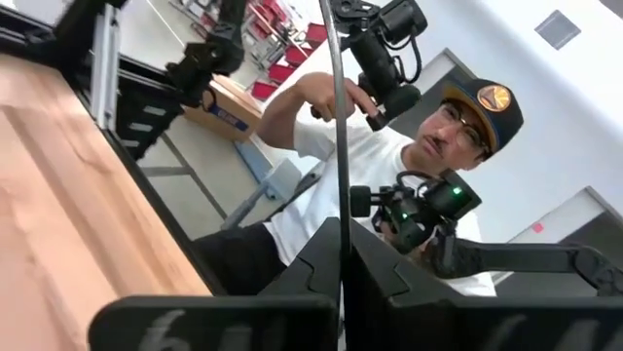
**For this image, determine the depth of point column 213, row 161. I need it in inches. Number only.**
94.6

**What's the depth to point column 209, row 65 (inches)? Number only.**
23.5

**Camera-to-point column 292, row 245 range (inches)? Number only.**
37.5

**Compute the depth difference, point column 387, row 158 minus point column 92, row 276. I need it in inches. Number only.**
24.2

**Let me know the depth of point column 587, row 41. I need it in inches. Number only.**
107.1

